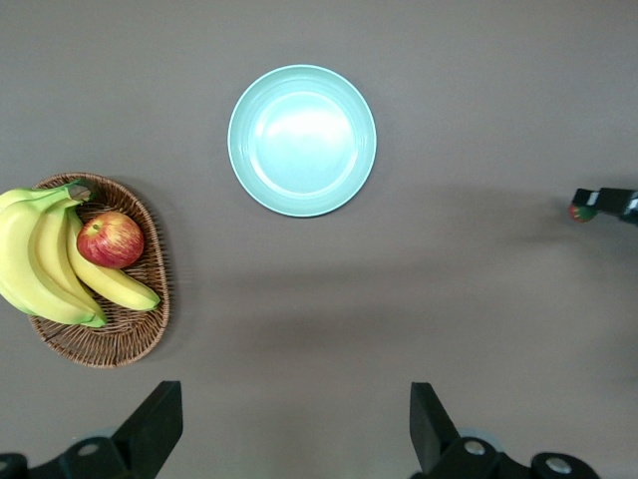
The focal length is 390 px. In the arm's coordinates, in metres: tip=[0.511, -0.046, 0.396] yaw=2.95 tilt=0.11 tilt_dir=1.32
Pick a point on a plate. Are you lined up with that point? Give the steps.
Plate: pixel (302, 134)
Where the gripper would land: (316, 233)
Offset right in the picture: about -0.017 m
Offset up in the picture: about 0.139 m
Picture right, in the arm's axes = (cos(yaw), sin(yaw)) = (cos(2.95), sin(2.95)) = (-0.982, 0.190)
Picture up, in the arm's axes = (-sin(yaw), cos(yaw)) = (-0.190, -0.982)
Move = offset right * picture right + offset up * picture up = -0.017 * (-0.982, 0.190) + 0.139 * (-0.190, -0.982) = (-0.010, -0.140) m
Target = tip + move = (0.511, -0.046) + (-0.010, -0.140) = (0.501, -0.186) m
Distance to move = sqrt((-0.010)^2 + (-0.140)^2) = 0.140 m
Lined up (within 0.02 m)? 0.140 >= 0.02, so no
